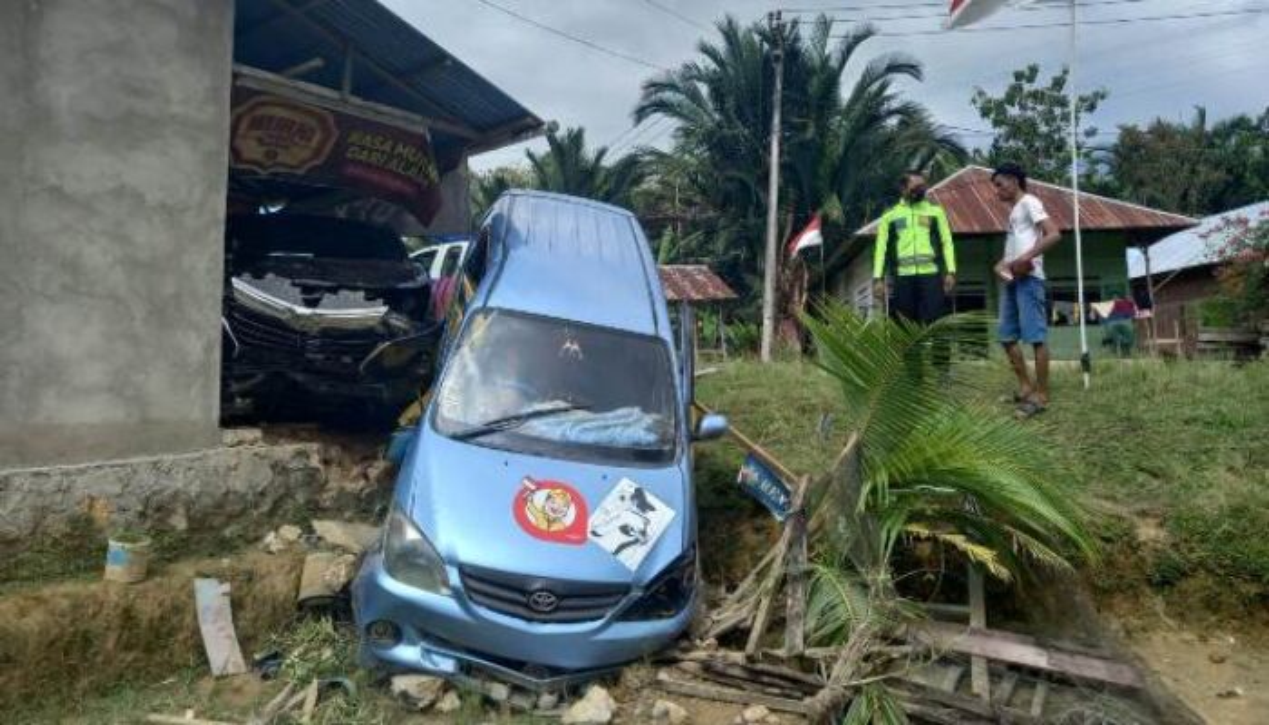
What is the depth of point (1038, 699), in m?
4.484
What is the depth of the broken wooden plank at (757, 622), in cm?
487.5
